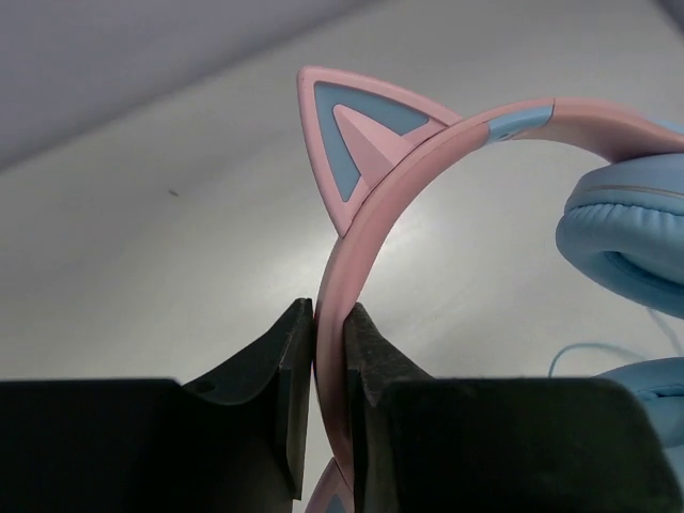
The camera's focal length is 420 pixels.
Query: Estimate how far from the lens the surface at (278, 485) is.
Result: The camera is 74 millimetres from the surface at (278, 485).
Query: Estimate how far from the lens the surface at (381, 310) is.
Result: The camera is 380 millimetres from the surface at (381, 310).
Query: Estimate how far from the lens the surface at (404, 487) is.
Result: The camera is 31 millimetres from the surface at (404, 487).
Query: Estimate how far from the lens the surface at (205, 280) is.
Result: The camera is 368 millimetres from the surface at (205, 280).
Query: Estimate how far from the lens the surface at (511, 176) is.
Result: The camera is 424 millimetres from the surface at (511, 176).
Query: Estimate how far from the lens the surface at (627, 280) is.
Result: The camera is 150 millimetres from the surface at (627, 280).
